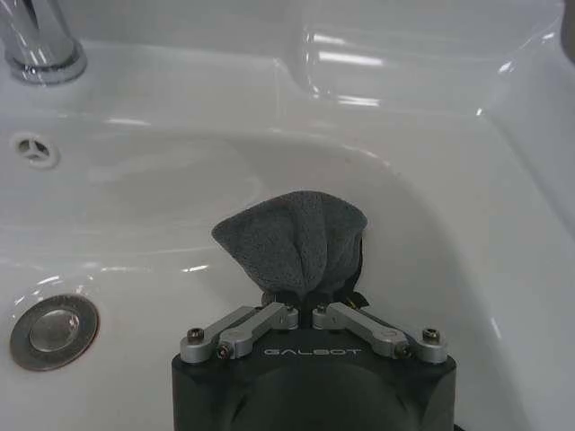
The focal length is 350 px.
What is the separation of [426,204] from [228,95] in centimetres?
16.0

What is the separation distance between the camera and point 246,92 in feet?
0.868

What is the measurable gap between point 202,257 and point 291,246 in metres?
0.118

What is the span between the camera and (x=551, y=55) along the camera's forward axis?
0.871 feet

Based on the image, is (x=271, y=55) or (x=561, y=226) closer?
(x=561, y=226)

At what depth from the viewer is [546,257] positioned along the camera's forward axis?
19.7 centimetres

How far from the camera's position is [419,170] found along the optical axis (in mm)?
233

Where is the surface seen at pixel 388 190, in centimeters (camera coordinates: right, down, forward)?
(6.8, -1.7, 22.4)

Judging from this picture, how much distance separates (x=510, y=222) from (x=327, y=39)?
0.601 ft

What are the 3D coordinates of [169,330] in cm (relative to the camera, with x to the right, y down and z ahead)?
(-8.5, 8.5, 26.2)

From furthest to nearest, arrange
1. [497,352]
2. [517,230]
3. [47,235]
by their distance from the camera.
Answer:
[47,235] > [517,230] > [497,352]

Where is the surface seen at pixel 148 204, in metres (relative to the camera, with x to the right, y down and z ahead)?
(-0.098, -0.010, 0.257)

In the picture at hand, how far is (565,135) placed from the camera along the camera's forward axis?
9.36 inches

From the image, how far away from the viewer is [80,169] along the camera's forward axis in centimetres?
23.7

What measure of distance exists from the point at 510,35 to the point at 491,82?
0.115 ft

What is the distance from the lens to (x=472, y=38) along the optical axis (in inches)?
10.72

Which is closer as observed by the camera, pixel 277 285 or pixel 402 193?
pixel 277 285

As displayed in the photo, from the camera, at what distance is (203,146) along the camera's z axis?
24.0 cm

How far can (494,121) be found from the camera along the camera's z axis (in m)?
0.277

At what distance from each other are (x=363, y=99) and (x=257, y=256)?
15.8 cm

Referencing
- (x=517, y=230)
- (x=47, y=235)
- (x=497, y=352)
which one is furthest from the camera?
(x=47, y=235)

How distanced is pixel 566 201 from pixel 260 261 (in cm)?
19.9

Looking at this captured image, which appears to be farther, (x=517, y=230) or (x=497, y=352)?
(x=517, y=230)
